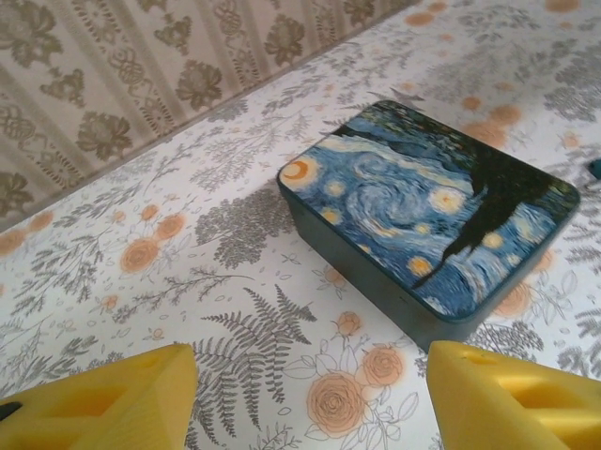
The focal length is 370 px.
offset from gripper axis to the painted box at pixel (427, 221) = 8 cm to the right / 3 cm down.
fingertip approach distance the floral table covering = 34 cm.
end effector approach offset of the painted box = 15 cm.
